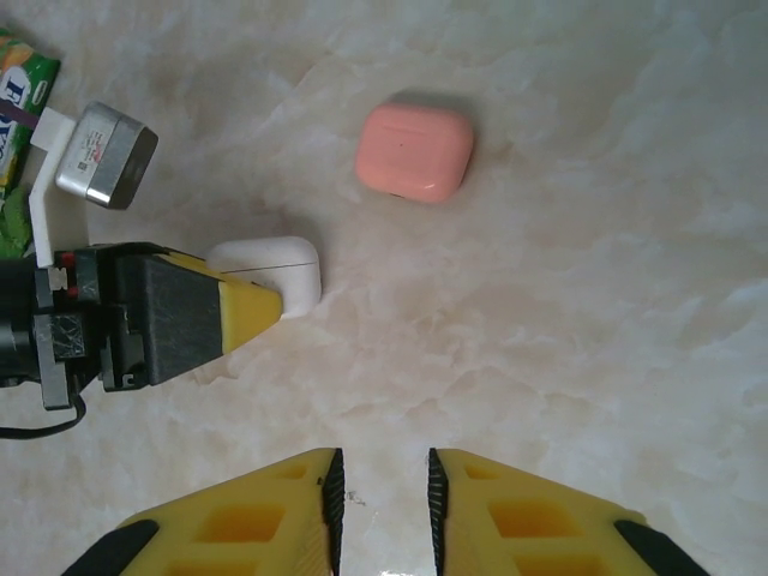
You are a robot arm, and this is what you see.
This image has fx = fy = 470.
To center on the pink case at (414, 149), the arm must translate right.
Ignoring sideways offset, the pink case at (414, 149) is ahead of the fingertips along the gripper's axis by 6.4 inches.
